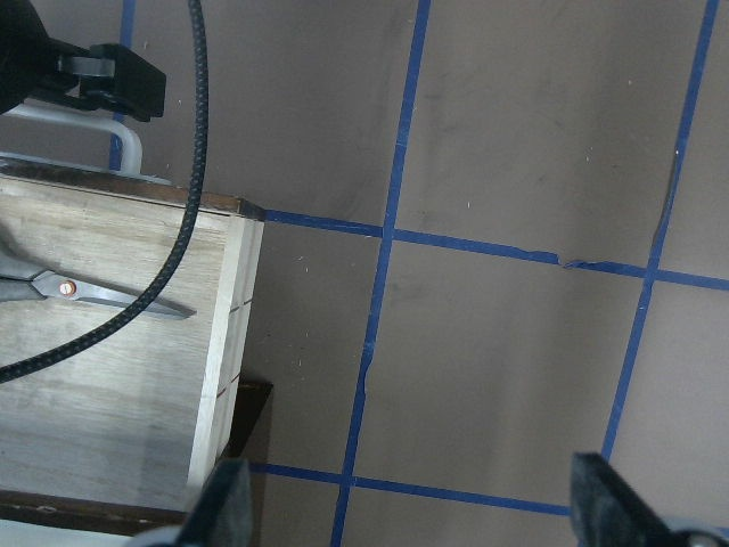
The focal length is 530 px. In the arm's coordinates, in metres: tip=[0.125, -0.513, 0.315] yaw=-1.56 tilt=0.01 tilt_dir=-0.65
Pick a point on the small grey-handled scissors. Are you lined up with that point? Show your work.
Small grey-handled scissors: pixel (26, 279)
Going straight down, the gripper lands at: (381, 305)
Gap right in the picture ≈ -0.237 m
Gap up in the picture ≈ 0.042 m
Picture right, in the arm's axes = (cos(yaw), sin(yaw)) = (cos(-1.56), sin(-1.56)) = (0.011, -1.000)
Picture up, in the arm's axes = (-sin(yaw), cos(yaw)) = (1.000, 0.011)
Move = gap right × picture right + gap up × picture up = -0.237 × (0.011, -1.000) + 0.042 × (1.000, 0.011) = (0.039, 0.237) m
Goal = tip + move = (0.125, -0.513) + (0.039, 0.237) = (0.164, -0.276) m
Length of the move = √(0.039² + 0.237²) = 0.240 m
Lined up (within 0.02 m)? 0.240 ≥ 0.02, so no
